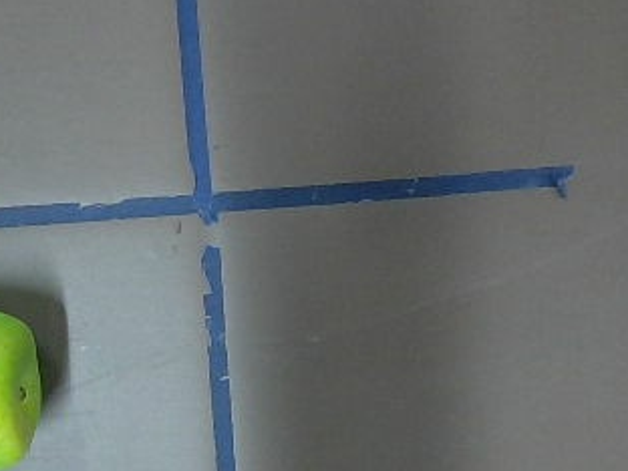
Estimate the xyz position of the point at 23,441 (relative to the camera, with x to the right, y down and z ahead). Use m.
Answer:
(-0.134, 0.095, 0.415)

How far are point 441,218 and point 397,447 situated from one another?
0.401ft

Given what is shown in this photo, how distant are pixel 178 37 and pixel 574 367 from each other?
262mm

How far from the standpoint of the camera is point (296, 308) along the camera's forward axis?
478 mm

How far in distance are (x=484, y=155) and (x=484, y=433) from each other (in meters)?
0.144

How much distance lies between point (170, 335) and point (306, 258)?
8.0 centimetres

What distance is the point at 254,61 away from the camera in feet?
1.522

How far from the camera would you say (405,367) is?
0.486 m

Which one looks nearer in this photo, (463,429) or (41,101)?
(41,101)

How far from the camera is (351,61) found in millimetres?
468

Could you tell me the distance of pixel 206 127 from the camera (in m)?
0.465

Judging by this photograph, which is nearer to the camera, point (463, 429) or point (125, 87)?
point (125, 87)

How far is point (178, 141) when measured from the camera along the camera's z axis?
46.4cm

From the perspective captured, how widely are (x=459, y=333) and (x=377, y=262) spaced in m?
0.057

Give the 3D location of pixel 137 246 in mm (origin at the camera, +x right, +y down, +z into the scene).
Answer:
(-89, 5, 468)

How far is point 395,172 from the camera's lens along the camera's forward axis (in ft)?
1.559

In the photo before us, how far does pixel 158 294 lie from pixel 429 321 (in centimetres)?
14.0

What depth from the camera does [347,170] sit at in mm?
473

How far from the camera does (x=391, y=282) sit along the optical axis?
48.1 cm

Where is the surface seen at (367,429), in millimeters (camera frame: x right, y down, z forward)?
(28, 102, 488)
